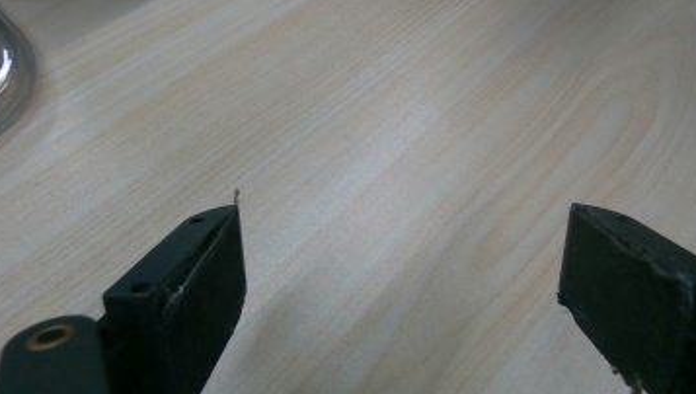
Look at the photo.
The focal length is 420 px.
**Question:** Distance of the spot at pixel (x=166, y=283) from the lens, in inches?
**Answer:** about 2.6 inches

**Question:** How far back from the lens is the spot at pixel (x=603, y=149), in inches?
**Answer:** about 6.1 inches

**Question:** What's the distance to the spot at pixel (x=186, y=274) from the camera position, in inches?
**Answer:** about 2.8 inches

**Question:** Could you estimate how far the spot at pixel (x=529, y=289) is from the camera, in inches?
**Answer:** about 5.0 inches

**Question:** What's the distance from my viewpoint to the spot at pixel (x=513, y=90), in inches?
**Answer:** about 6.5 inches

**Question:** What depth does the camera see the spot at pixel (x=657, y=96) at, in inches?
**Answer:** about 6.6 inches

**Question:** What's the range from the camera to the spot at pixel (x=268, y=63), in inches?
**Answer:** about 6.6 inches

